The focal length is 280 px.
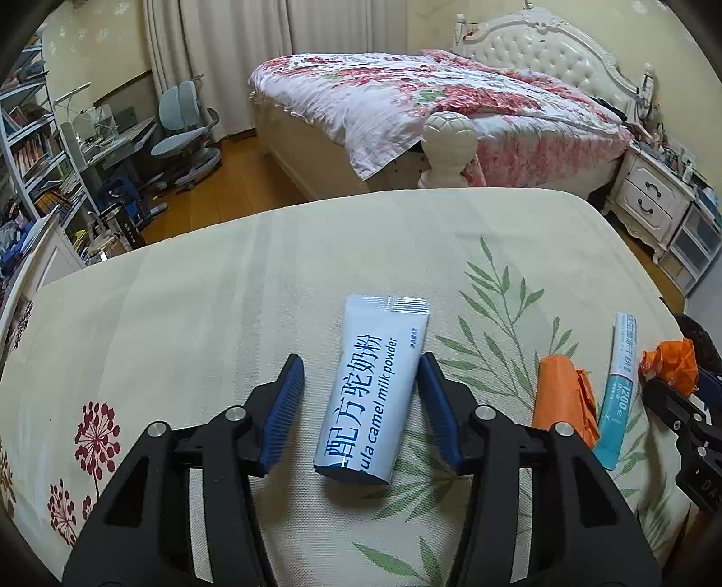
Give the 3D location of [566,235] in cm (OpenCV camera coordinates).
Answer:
(17.0, -4.7, 18.3)

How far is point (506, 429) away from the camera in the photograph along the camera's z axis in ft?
0.22

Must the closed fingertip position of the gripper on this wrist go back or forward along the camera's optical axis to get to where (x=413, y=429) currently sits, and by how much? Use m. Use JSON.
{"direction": "back", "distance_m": 0.025}

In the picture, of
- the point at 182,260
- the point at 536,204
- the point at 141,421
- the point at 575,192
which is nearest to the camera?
the point at 141,421

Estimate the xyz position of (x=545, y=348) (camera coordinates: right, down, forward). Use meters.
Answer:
(0.098, 0.030, 0.124)

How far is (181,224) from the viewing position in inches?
53.58

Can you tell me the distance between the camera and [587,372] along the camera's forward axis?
0.11m

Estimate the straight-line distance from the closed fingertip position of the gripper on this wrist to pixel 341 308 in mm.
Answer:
33

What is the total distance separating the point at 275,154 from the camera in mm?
1661

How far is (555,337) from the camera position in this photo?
0.416 ft

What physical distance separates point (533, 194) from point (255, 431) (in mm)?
281

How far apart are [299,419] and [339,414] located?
32mm

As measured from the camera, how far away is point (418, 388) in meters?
0.12

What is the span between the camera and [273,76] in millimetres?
1034

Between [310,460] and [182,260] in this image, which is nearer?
[310,460]

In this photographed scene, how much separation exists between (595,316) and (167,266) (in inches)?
12.21

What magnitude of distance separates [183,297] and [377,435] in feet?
0.49

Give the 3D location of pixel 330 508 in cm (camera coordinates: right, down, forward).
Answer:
(-1.2, 8.5, 8.5)

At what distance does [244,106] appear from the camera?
1.99m

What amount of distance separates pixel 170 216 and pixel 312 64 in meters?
1.29

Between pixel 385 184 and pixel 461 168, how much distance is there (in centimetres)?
14.0

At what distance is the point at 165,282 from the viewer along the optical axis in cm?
16.9

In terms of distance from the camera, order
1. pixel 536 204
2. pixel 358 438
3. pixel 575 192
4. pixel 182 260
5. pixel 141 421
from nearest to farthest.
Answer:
pixel 358 438, pixel 141 421, pixel 182 260, pixel 536 204, pixel 575 192

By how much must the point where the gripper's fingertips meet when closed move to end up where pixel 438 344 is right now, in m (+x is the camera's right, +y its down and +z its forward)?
(0.038, -0.009, 0.000)

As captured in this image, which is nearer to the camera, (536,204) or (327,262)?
(327,262)

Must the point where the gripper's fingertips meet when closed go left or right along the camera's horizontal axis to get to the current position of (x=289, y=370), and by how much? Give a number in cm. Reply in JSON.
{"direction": "left", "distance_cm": 2.8}
